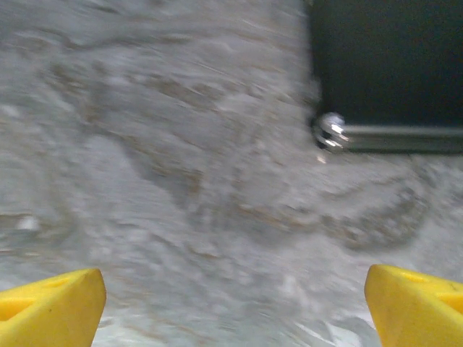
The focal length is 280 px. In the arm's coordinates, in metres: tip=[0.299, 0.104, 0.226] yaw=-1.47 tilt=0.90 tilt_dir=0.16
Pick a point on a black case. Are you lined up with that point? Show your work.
Black case: at (388, 56)
Where the gripper would land if it went straight down: (252, 300)
Error right in the image ≈ 0.163 m
Error up in the image ≈ 0.239 m
Image right, in the arm's axes = (cos(yaw), sin(yaw)) = (cos(-1.47), sin(-1.47)) = (0.101, -0.995)
Image up, in the arm's axes = (-sin(yaw), cos(yaw)) = (0.995, 0.101)
Move = error right × image right + error up × image up = 0.163 × (0.101, -0.995) + 0.239 × (0.995, 0.101) = (0.254, -0.138) m
Target = tip + move = (0.299, 0.104) + (0.254, -0.138) = (0.553, -0.034) m
Length of the move = √(0.254² + (-0.138)²) = 0.289 m
Lined up (within 0.02 m)? 0.289 ≥ 0.02, so no
